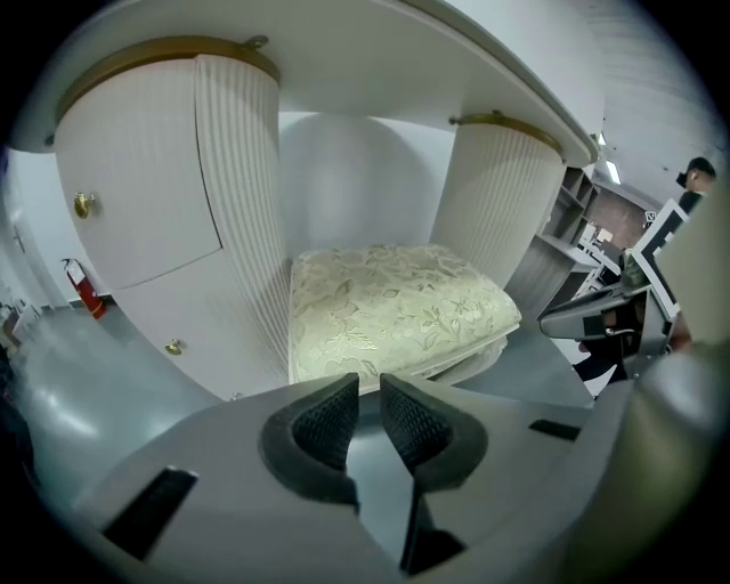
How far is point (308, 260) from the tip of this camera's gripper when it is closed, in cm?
21.1

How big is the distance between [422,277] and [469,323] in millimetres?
91

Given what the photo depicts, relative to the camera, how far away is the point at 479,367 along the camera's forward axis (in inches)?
11.42

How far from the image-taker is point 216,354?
23.2 centimetres

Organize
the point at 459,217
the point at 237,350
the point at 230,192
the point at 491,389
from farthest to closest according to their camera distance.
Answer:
the point at 491,389, the point at 459,217, the point at 237,350, the point at 230,192

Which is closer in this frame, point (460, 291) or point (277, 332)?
point (460, 291)

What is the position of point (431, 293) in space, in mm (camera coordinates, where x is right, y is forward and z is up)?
(87, 218, -4)

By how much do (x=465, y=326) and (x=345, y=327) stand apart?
141mm

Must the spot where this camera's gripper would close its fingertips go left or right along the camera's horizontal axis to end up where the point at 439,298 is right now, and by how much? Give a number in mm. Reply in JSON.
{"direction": "right", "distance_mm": 88}

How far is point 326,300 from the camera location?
19.9cm

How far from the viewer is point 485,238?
33.7 cm

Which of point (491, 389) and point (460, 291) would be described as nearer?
point (460, 291)

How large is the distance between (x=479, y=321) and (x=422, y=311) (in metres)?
0.081

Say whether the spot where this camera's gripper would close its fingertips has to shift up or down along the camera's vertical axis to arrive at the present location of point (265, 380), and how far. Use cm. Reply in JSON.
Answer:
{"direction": "down", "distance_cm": 16.5}

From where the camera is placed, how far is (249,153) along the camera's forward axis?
0.512 ft

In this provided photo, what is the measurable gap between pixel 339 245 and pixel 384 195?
0.913ft

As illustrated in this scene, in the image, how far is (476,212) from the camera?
321mm

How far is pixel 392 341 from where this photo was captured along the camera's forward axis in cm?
16.4

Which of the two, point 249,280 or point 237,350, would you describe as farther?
point 237,350

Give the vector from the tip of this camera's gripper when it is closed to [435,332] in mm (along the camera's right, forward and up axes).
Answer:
(67, 66, 8)

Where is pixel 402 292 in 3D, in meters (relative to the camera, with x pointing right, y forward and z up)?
(0.046, 0.215, -0.002)

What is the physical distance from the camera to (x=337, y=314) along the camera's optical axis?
184mm

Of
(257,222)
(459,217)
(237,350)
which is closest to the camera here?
(257,222)

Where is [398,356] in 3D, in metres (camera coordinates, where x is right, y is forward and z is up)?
(0.031, 0.157, -0.063)

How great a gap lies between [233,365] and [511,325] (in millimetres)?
488

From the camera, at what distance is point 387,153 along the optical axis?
517 millimetres

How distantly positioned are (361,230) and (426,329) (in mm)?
603
